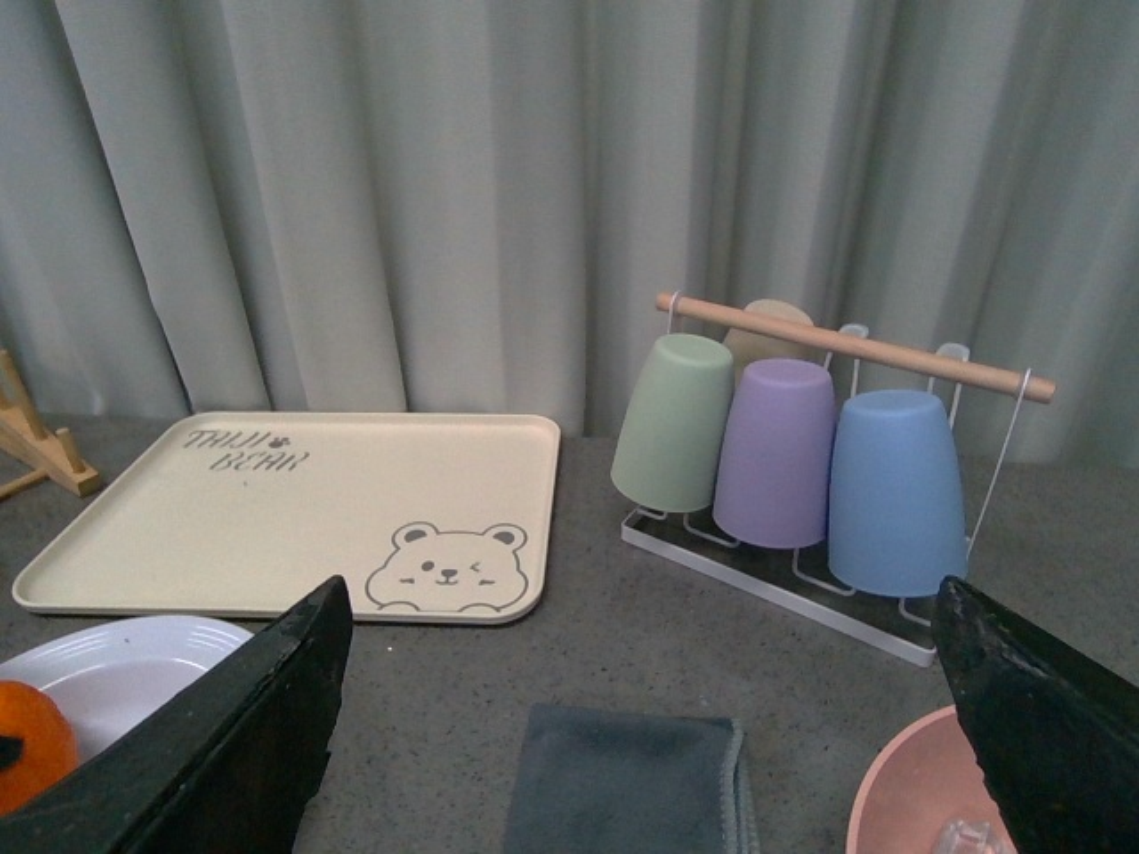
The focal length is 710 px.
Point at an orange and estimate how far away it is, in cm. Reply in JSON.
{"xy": [38, 737], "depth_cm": 33.5}
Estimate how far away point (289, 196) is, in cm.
57.9
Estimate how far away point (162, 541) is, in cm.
55.7
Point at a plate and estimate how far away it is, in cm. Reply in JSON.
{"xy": [109, 675], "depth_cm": 41.4}
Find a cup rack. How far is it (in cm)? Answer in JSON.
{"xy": [796, 582], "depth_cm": 49.0}
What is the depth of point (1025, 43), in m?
0.51
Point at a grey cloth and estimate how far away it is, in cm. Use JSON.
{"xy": [611, 781], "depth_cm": 36.3}
